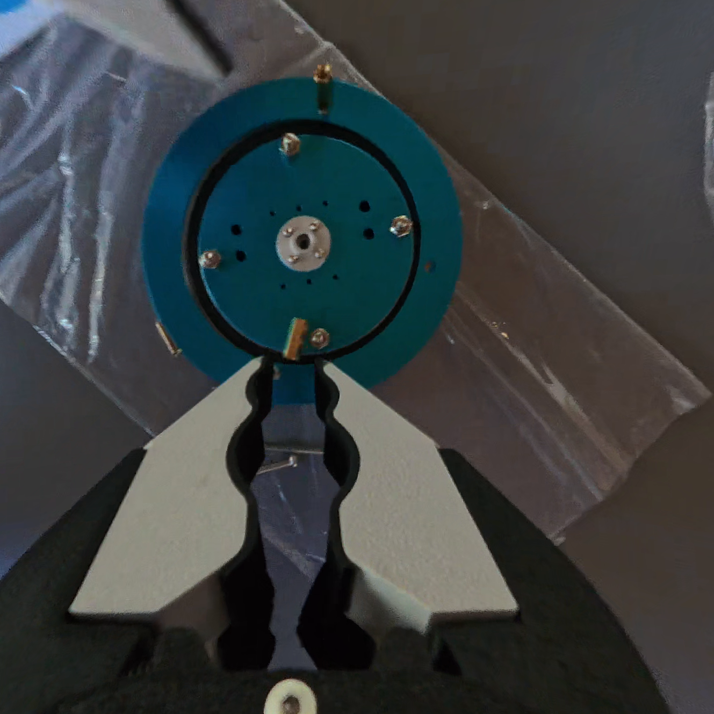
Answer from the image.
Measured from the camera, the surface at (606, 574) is 192 millimeters away.
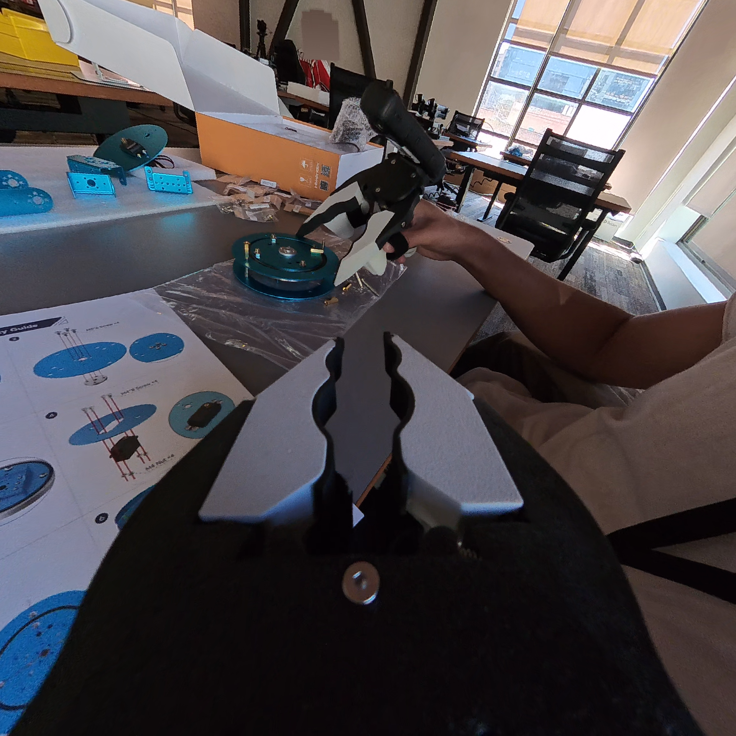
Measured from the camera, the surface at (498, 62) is 4744 millimeters away.
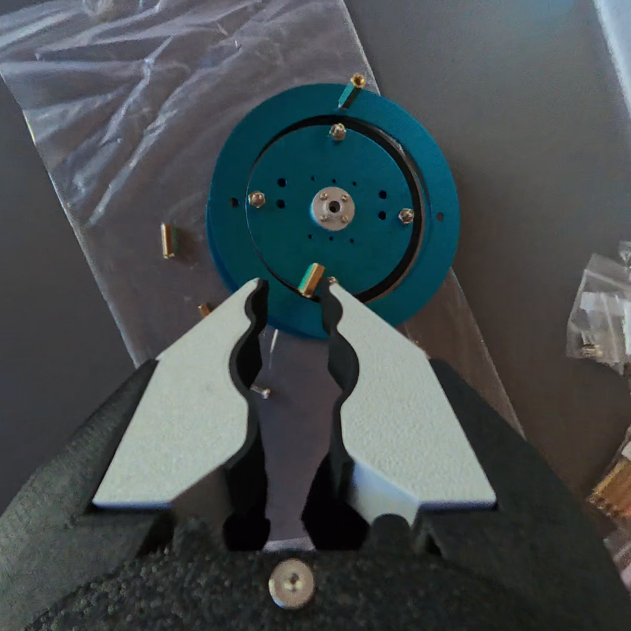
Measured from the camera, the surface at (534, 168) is 230 millimeters away.
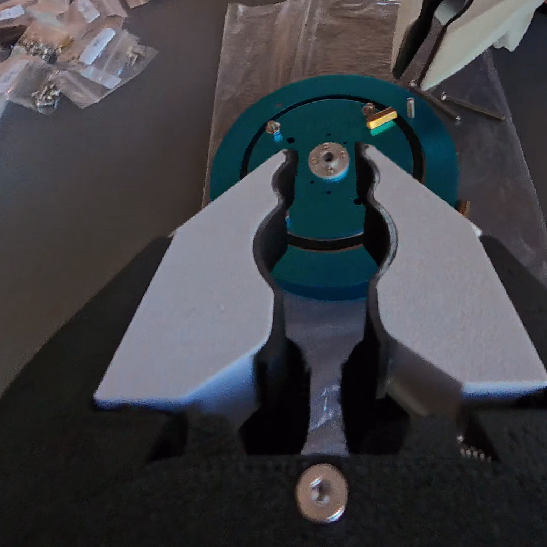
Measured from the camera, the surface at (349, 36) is 258 millimeters away.
